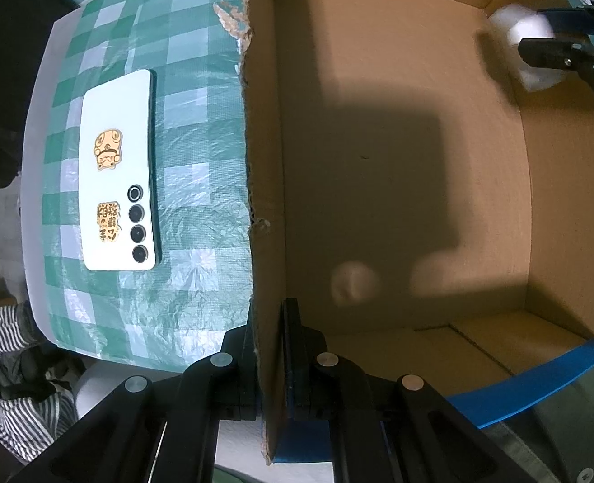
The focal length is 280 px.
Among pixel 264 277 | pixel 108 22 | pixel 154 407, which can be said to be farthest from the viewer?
pixel 108 22

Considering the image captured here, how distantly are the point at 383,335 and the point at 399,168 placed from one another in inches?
4.51

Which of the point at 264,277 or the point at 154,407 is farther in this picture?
the point at 264,277

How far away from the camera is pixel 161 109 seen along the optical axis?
17.3 centimetres

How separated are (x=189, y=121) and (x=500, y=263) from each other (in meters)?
0.267

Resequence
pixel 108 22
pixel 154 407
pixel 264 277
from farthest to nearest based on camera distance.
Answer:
pixel 108 22 > pixel 264 277 > pixel 154 407

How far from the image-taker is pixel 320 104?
0.172 metres

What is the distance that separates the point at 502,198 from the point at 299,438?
0.714ft

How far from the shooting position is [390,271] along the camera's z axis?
183 millimetres

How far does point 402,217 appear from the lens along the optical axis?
0.589 ft

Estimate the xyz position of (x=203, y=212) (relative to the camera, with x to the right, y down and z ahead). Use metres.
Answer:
(-0.064, -0.020, 0.181)

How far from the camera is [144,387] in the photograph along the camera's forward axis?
61 mm

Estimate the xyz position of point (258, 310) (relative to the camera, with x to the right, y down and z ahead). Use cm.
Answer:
(-1.2, 2.1, 8.4)

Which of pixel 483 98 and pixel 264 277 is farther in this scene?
pixel 483 98

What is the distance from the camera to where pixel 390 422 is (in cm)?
6.7

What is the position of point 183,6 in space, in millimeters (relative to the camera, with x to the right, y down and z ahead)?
(-93, -207, 162)

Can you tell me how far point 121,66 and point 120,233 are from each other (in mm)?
148

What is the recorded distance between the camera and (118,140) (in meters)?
0.171

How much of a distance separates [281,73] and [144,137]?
0.361 ft

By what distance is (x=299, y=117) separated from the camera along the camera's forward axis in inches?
6.79

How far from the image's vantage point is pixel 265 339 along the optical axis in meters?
0.090

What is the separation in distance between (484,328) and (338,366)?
0.527 feet

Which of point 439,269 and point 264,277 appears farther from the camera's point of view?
point 439,269
